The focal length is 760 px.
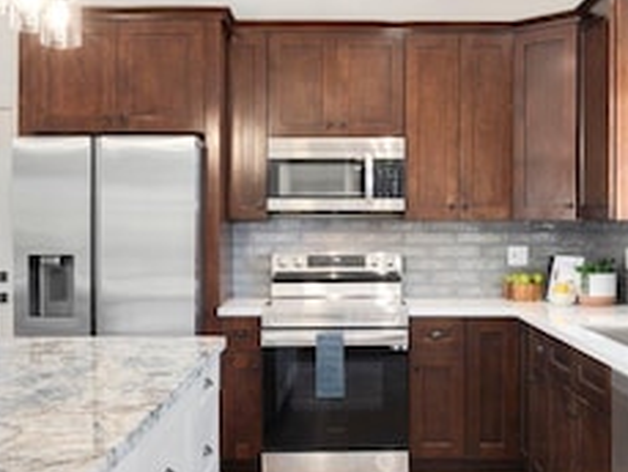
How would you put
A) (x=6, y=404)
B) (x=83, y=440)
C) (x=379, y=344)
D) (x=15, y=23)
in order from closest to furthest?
1. (x=83, y=440)
2. (x=6, y=404)
3. (x=15, y=23)
4. (x=379, y=344)

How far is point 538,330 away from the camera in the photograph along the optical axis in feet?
11.9

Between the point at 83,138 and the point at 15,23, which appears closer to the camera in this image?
the point at 15,23

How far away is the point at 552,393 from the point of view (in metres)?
3.38

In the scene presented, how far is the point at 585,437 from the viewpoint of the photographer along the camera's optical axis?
2896 mm

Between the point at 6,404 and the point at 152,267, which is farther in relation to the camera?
the point at 152,267

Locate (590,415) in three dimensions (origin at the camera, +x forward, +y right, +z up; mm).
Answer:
(2838, 1044, -670)

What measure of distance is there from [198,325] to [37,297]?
2.71 ft

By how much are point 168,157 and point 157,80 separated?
45cm

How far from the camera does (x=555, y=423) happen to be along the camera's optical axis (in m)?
3.33

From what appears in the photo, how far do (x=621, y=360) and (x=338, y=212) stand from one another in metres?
2.05

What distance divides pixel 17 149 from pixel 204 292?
1.19m

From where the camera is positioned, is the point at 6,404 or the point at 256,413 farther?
the point at 256,413

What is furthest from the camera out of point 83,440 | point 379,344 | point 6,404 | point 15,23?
point 379,344

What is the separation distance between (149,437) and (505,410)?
255cm

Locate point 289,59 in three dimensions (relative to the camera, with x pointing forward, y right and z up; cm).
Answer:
(422, -13, 99)

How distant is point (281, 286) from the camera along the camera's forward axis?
442cm

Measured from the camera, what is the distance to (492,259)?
14.7ft

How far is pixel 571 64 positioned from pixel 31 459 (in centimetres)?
340

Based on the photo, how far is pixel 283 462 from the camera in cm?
393

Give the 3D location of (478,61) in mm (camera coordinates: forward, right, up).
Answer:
(4172, 925, 975)

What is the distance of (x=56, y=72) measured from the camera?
4045 mm

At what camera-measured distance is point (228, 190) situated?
422cm
